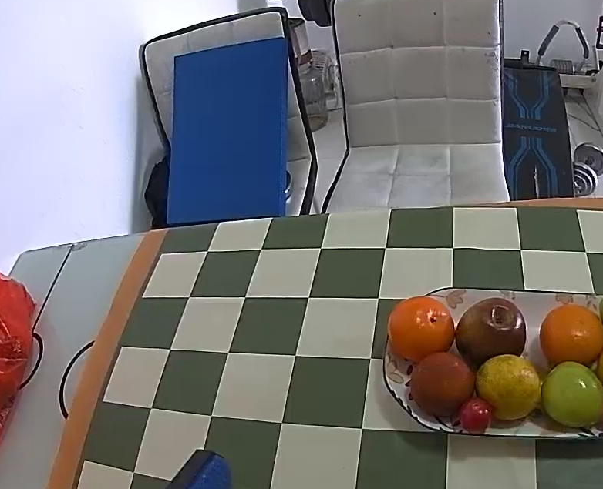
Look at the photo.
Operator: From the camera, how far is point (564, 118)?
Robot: I'd say 154.4 centimetres.
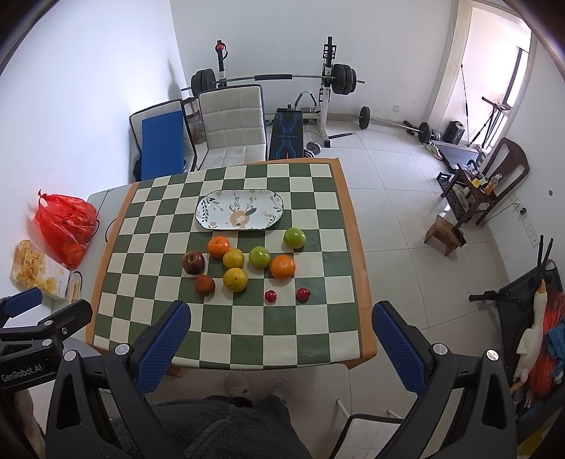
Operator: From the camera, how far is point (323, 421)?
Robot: I'd say 85.6 centimetres.
